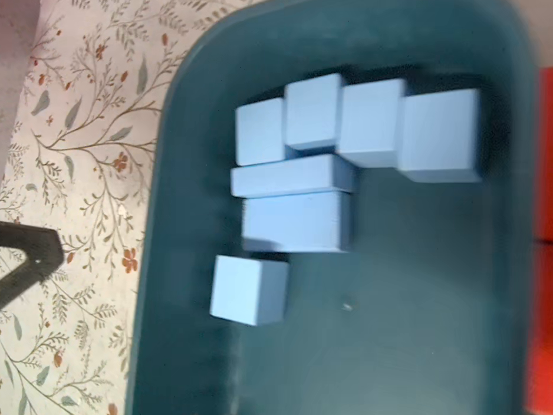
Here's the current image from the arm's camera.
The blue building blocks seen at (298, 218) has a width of 3 centimetres.
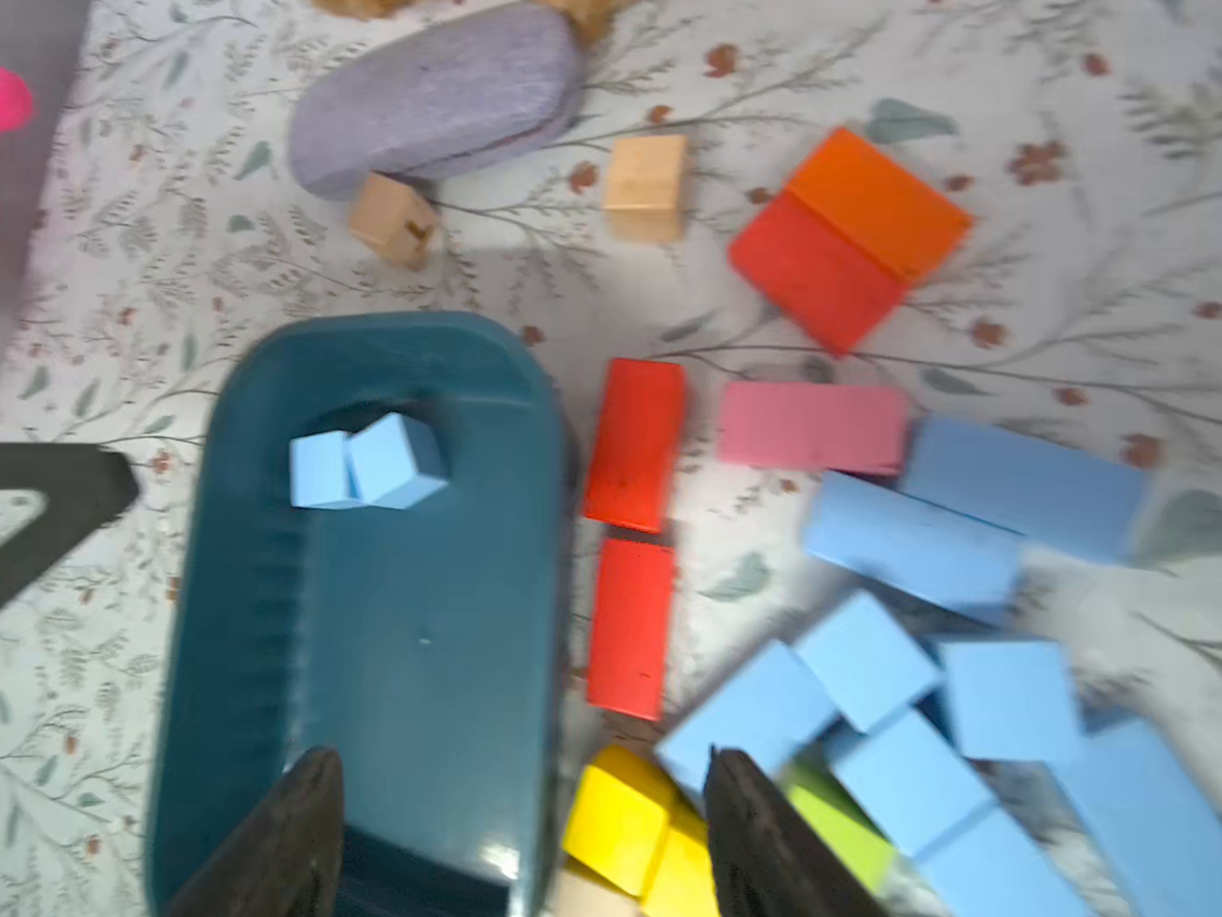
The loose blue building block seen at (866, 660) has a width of 3 centimetres.
